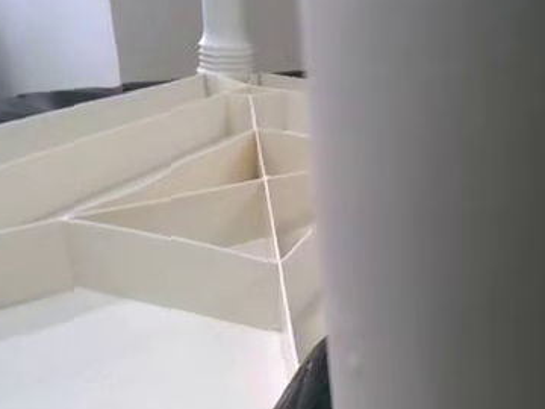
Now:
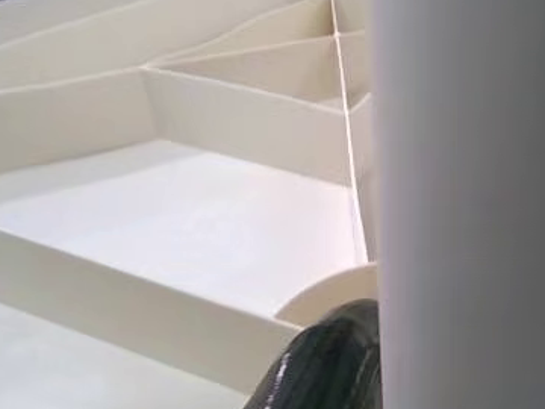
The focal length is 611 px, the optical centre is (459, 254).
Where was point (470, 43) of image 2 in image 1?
[446, 337]
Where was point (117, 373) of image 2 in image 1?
out of view
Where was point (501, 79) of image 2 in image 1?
[476, 369]
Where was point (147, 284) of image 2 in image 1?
out of view
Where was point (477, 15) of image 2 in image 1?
[453, 317]
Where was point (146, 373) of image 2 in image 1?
out of view
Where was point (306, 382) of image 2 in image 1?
on the gripper
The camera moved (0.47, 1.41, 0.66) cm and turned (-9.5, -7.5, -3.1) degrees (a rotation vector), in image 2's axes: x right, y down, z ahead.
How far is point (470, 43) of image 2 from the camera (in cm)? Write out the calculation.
Same point in image 1: (446, 337)
Lens distortion: small
Without the rotation = (446, 337) rotated by (9.5, 7.5, 3.1) degrees = (524, 237)
Parallax in y = 237 - 43 = 194 px
Pixels from centre = 237 - 254 = -17 px
Depth = (focal length × move down - pixels from centre × move ahead) / parallax = (611 × 1.41 - (-17) × 0.66) / 194 = (861.51 - (-11.22)) / 194 = 872.73 / 194 = 4.5 cm
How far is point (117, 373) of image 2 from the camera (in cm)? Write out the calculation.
Same point in image 1: out of view, so can't triangulate
Depth by eye ≈ 16.2 cm
